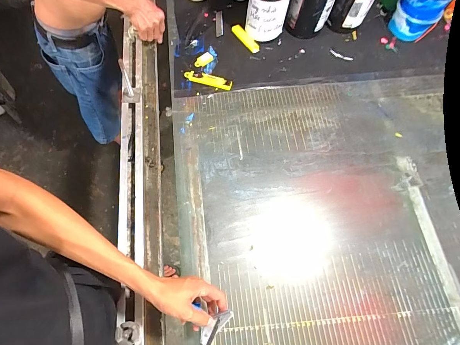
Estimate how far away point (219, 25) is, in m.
0.824
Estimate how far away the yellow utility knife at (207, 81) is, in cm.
74.9
